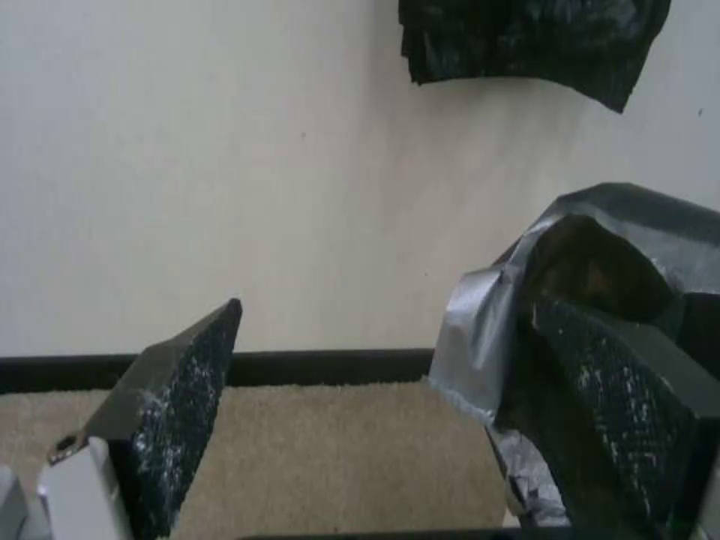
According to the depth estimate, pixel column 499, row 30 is 41.1 cm from the camera.
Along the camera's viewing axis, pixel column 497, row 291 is 22.9 cm out.
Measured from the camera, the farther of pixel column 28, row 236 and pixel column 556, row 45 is pixel column 28, row 236.
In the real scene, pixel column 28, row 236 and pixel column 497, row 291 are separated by 59.6 cm, point to point.
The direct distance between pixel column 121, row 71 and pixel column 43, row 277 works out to 26.6 cm.
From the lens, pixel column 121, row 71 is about 42.2 cm away.
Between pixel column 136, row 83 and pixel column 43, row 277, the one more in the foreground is pixel column 136, row 83.
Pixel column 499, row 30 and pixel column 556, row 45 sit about 6.5 cm from each other.
